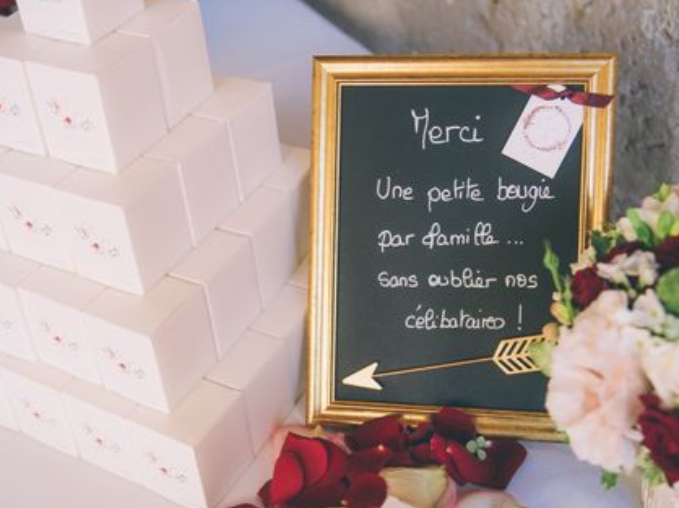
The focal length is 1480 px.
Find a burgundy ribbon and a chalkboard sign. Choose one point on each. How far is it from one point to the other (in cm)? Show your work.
Burgundy ribbon: at (567, 94), depth ≈ 95.1 cm
Chalkboard sign: at (447, 228), depth ≈ 97.9 cm
Offset in the image plane ≈ 11.4 cm
Depth offset = 97.9 − 95.1 = 2.8 cm
Total distance = √(offset in the image plane² + depth offset²) = √(11.4² + 2.8²) = 11.7 cm
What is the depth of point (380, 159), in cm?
98.5
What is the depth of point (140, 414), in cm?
95.4
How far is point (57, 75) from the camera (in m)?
0.915
